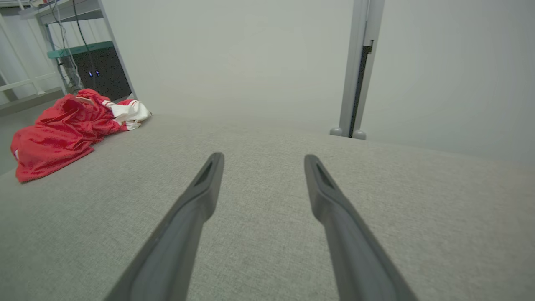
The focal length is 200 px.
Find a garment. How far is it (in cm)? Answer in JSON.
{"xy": [75, 123], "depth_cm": 38.6}
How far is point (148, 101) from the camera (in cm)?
103.0
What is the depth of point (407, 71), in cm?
51.7
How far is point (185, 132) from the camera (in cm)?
44.5
